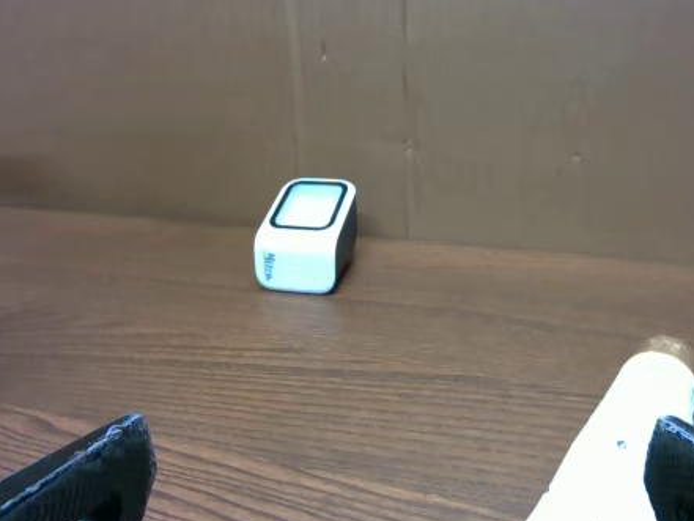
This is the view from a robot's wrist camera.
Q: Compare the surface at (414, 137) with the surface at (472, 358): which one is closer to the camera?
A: The surface at (472, 358)
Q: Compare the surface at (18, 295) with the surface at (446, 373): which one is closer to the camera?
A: The surface at (446, 373)
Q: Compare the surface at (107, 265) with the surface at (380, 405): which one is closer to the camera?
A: The surface at (380, 405)
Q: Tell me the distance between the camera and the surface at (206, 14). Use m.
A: 0.65 meters
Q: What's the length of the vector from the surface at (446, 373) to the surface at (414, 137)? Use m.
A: 0.31 meters
